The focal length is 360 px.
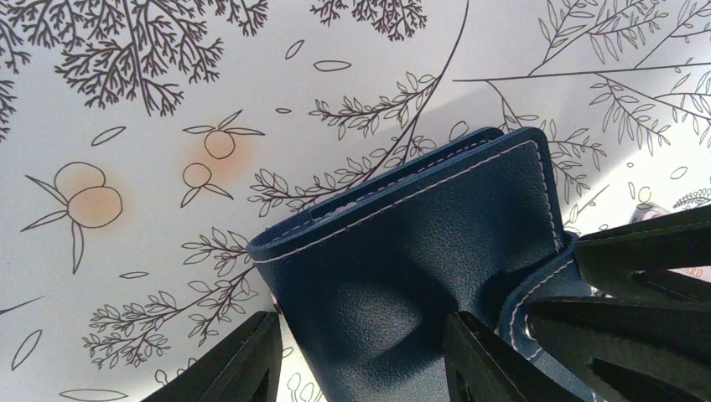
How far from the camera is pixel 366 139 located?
94 mm

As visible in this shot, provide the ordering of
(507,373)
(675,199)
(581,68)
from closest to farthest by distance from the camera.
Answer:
(507,373)
(581,68)
(675,199)

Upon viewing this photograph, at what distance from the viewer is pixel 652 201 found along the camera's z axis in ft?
0.420

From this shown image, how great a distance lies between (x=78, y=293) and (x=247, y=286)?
0.038 metres

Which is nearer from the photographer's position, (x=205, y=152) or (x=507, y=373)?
(x=507, y=373)

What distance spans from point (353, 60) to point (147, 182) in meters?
0.056

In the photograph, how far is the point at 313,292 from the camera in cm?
8.3

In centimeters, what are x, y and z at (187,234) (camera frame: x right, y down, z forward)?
(-4.1, 0.8, 8.7)

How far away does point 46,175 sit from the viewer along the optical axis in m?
0.077

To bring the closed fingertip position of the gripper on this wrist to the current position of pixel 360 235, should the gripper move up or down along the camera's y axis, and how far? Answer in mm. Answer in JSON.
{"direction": "up", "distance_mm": 26}

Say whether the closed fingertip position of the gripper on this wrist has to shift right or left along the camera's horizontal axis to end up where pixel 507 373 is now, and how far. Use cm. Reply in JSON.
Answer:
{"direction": "right", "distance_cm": 2.4}

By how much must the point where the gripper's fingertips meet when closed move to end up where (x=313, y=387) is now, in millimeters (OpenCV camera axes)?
(-15, 20, 10)

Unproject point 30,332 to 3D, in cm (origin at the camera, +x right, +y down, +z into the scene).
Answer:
(-7.4, 3.0, 8.2)

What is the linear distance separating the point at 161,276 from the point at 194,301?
10 mm

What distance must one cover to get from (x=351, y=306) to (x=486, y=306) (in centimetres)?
3.8

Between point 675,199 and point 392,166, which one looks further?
point 675,199

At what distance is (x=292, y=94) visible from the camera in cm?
8.7

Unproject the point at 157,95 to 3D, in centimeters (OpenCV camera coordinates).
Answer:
(-4.4, -2.3, 7.9)

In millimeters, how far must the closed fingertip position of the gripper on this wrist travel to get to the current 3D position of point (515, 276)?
43

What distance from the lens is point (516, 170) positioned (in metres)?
0.090

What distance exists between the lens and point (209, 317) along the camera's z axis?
0.093 m

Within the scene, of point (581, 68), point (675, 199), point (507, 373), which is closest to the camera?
point (507, 373)

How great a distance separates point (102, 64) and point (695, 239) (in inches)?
5.12

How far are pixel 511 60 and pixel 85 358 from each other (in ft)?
0.441

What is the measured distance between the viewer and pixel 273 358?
3.49 inches

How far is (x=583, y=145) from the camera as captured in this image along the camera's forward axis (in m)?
0.114

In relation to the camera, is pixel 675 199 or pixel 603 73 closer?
pixel 603 73
